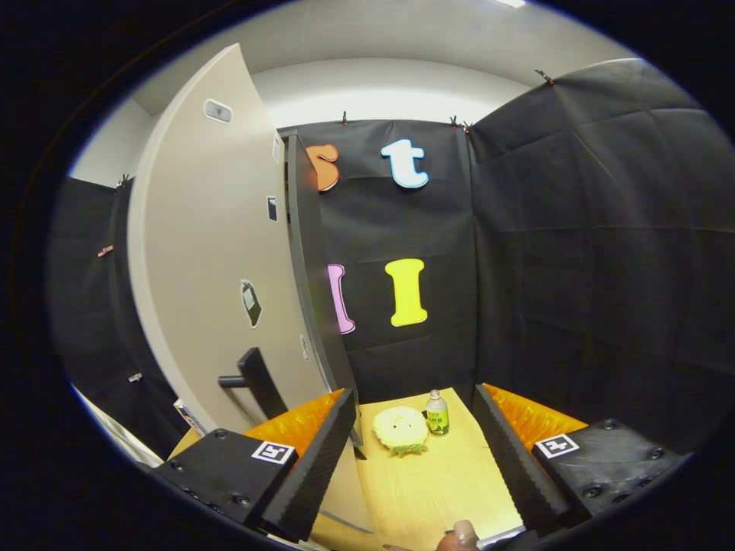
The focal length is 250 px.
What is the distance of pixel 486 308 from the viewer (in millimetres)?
933

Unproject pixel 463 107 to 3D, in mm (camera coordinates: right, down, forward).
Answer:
(431, -1011, 941)

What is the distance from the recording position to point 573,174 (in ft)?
1.543

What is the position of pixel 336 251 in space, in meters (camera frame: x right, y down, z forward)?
(-0.121, -0.106, 0.960)

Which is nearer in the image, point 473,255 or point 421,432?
point 421,432

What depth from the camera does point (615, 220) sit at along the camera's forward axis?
36.9 centimetres

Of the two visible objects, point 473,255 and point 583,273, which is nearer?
point 583,273

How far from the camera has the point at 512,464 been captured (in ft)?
0.186

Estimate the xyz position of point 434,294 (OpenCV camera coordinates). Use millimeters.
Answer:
(267, 86, 979)

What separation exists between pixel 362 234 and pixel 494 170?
596 mm

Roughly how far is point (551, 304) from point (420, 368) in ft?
2.033

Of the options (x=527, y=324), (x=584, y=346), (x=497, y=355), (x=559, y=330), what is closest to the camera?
(x=584, y=346)

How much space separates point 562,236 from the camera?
0.554 meters

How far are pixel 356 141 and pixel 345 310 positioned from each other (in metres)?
0.817

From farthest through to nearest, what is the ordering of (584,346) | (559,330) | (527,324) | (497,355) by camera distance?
(497,355)
(527,324)
(559,330)
(584,346)

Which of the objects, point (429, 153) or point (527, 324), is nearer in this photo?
point (527, 324)

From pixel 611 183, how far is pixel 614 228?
5.50 inches

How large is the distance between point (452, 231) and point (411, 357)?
2.060 ft

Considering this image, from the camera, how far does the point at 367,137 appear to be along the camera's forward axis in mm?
943

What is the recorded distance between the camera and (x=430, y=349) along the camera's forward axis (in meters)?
0.983

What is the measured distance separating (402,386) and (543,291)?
731 mm

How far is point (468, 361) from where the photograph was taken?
0.995 meters

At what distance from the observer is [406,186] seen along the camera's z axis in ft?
3.155
